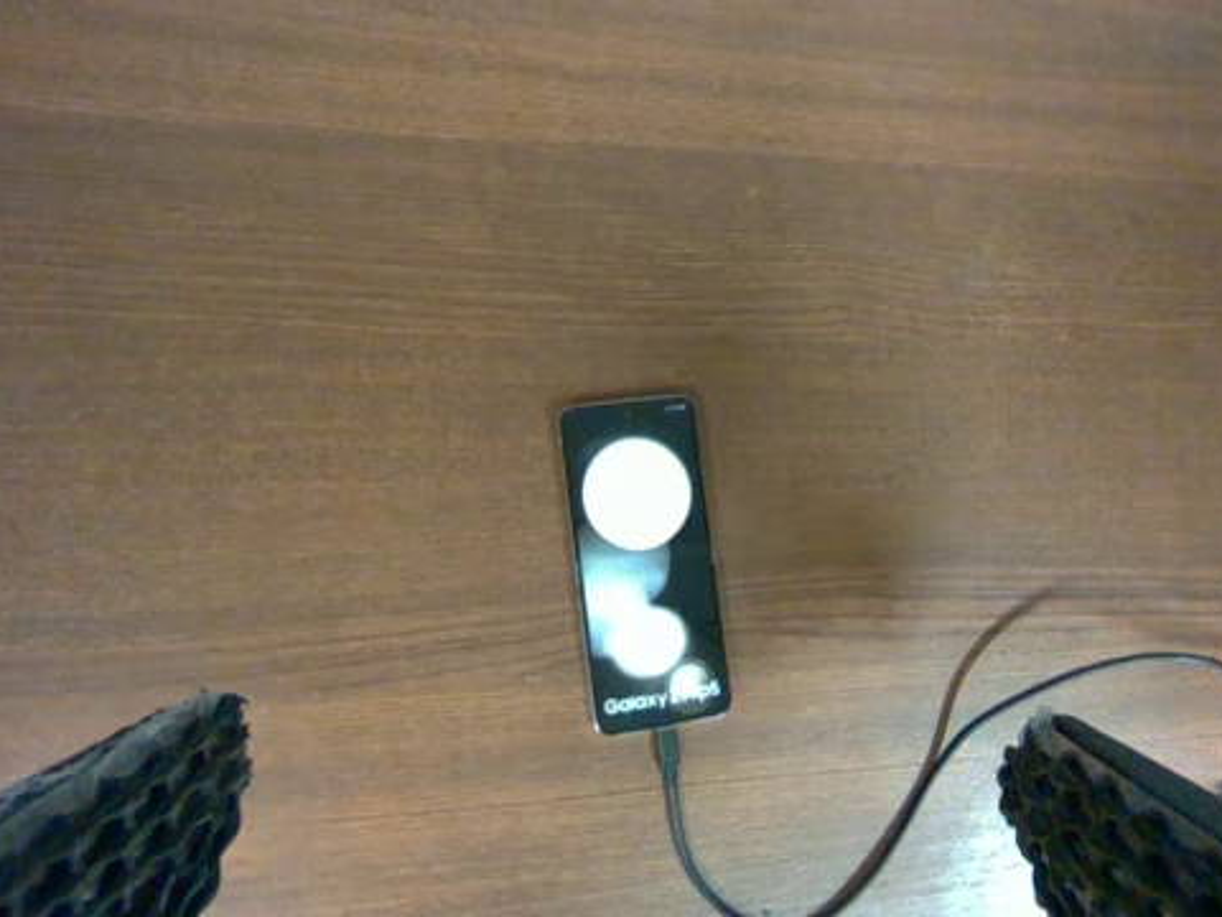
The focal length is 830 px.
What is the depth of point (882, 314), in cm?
47.0
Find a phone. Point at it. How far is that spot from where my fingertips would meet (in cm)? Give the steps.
Where the fingertips would meet: at (636, 753), depth ≈ 9.5 cm
Phone: at (635, 487), depth ≈ 42.2 cm
Forward = object depth - fingertip depth = 42.2 - 9.5 = 32.7 cm
Right of the fingertips ≈ -0.4 cm
Down from the fingertips ≈ -2.0 cm
Distance = √(forward² + right² + down²) = √(32.7² + (-0.4)² + (-2.0)²) = 32.8 cm
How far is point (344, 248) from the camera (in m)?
0.41
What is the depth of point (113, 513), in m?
0.37
